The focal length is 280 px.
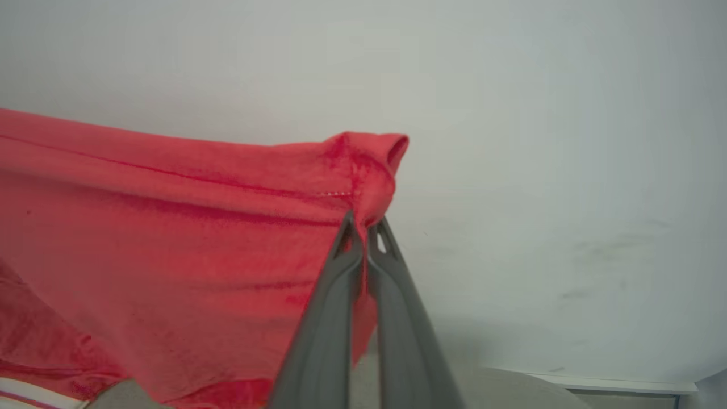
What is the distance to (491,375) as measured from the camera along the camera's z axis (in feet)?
1.064

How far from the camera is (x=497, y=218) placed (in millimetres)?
315

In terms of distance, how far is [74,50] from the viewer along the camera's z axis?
0.258 m

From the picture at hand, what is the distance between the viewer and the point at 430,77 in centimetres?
22.8

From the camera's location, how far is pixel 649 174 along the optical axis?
27.6 centimetres

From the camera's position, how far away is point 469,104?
0.240 m

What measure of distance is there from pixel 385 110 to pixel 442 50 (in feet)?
0.211

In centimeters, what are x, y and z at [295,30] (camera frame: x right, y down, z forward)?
(-5.2, -13.1, 21.0)

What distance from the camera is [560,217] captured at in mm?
311

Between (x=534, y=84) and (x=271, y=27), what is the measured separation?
0.218 m

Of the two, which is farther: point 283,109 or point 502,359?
point 502,359

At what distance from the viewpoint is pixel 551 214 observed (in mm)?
309

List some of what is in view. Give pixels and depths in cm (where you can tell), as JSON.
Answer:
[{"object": "red hem", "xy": [364, 165]}, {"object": "pale wall", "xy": [568, 141], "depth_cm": 25.8}]

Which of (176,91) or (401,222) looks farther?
(401,222)

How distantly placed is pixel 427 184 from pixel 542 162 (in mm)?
115

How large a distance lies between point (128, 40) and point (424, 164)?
311mm

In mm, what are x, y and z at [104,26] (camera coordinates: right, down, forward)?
(-250, -169, 253)

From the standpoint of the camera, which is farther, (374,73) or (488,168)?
(488,168)
